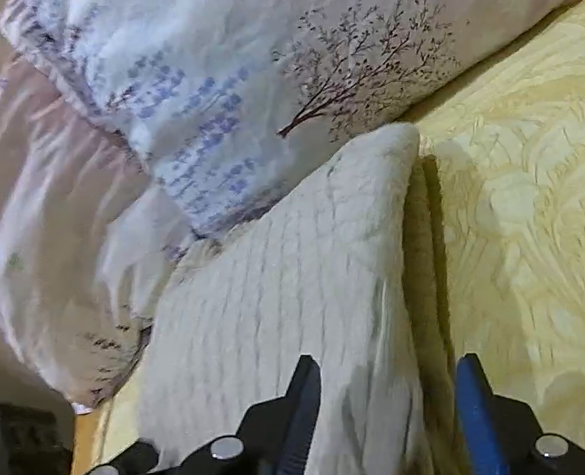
Depth check: is the spot at pixel (283,14) in front of the spot at pixel (237,212) from the camera's point of view? True or false?
true
Can you see whether the spot at pixel (162,182) or the spot at pixel (403,30) is farther from the camera?
the spot at pixel (162,182)
So how far away from us is the spot at pixel (230,156) in this picture?
329 mm
Pick the farther one: the spot at pixel (348,93) or the spot at pixel (145,194).
the spot at pixel (145,194)
Find the real distance, not the image one, between the spot at pixel (403,30) and the spot at pixel (348,93).
58 mm
How far from the spot at pixel (237,212) is the spot at pixel (145,194)?
129 mm
